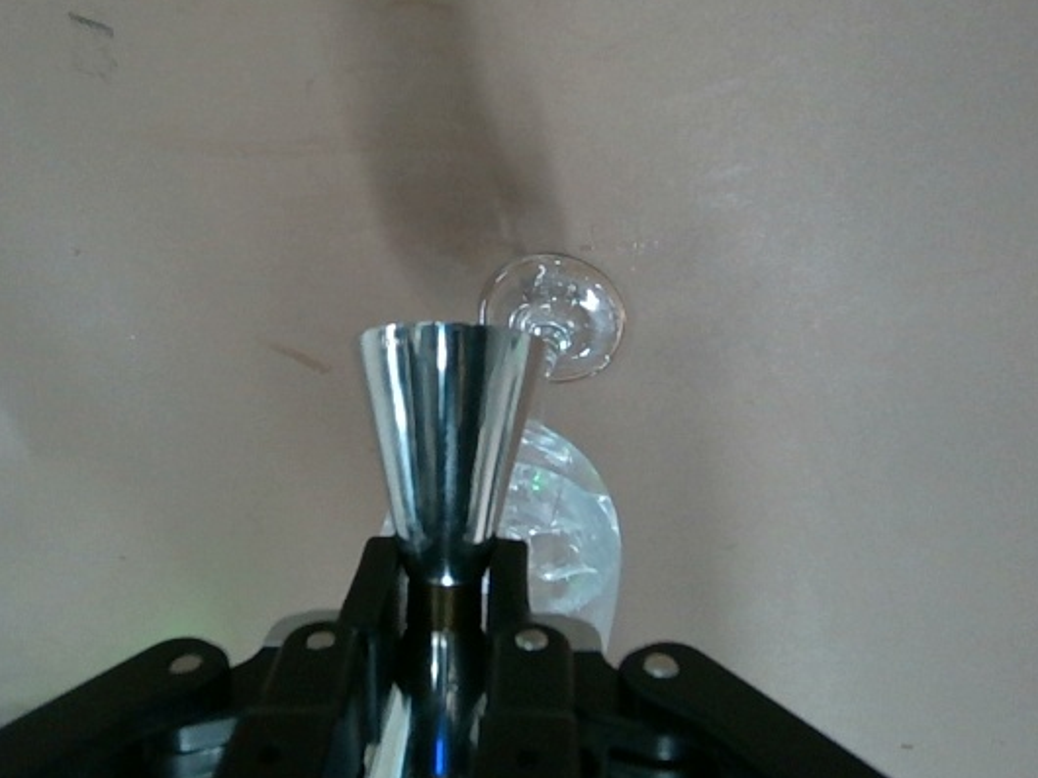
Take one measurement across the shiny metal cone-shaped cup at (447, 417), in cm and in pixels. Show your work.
Actual size: about 5.0 cm
Edges: (438, 585), (453, 324)
Apparent size = sqrt((453 - 438)^2 + (585 - 324)^2) = 261 px
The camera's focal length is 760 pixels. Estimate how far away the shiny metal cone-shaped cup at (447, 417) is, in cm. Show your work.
Depth = focal length * actual size / apparent size = 760 * 5.0 / 261 = 14.6 cm
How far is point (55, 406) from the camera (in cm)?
45.4
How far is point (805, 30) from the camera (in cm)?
27.5
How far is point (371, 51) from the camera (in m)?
0.308
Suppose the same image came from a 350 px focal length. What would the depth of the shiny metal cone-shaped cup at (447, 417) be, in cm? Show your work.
Depth = focal length * actual size / apparent size = 350 * 5.0 / 261 = 6.7 cm
